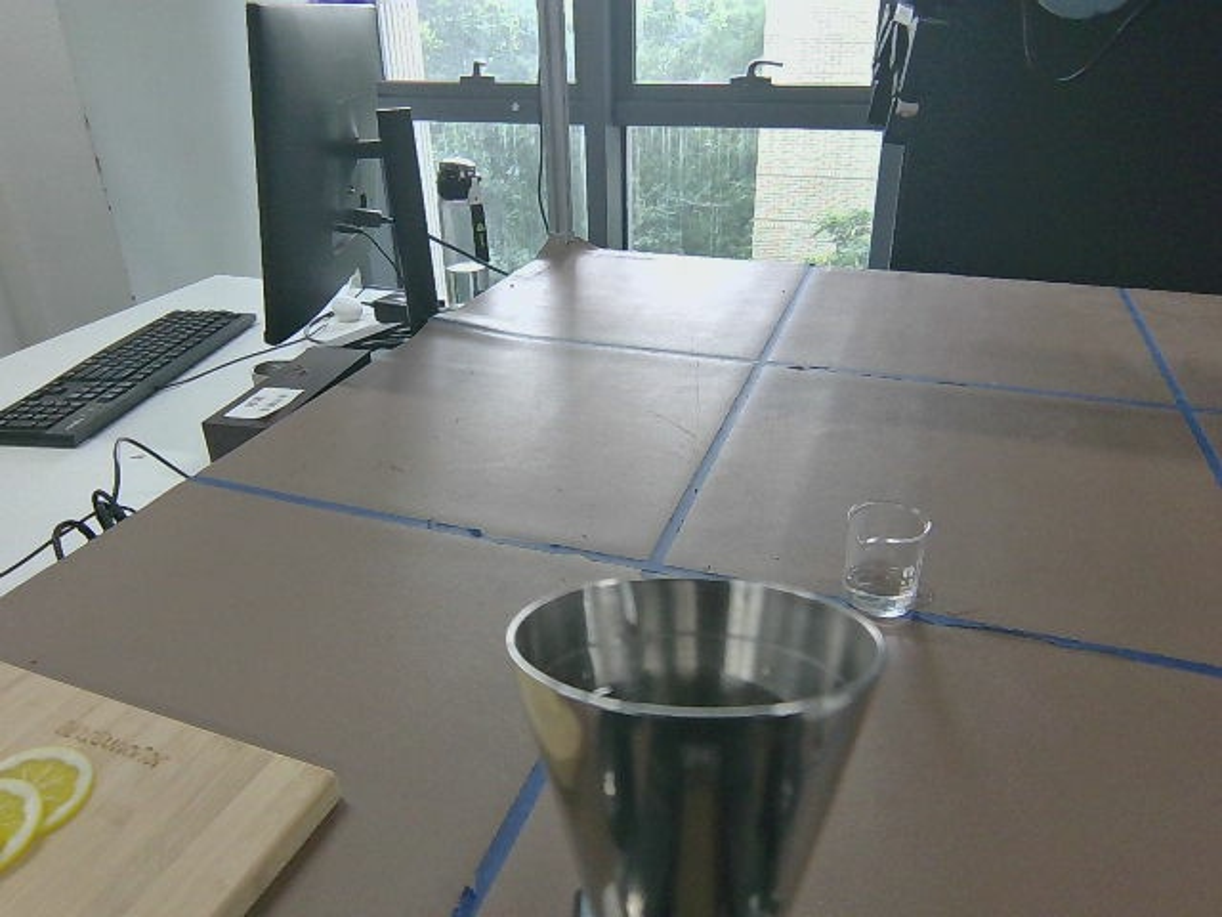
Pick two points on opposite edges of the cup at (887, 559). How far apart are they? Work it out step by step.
True span ≈ 4.5 cm
Edges: (847, 557), (921, 562)
Span in pixels = √((921 − 847)² + (562 − 557)²) = 74 px
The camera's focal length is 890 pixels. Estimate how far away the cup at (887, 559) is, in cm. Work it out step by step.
Distance = focal length × true span / span in pixels = 890 × 4.5 / 74 = 54.1 cm
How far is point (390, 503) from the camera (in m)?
0.69
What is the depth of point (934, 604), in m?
0.57
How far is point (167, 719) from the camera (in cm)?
46.4
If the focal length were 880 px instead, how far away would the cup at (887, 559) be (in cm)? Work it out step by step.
Distance = focal length × true span / span in pixels = 880 × 4.5 / 74 = 53.5 cm
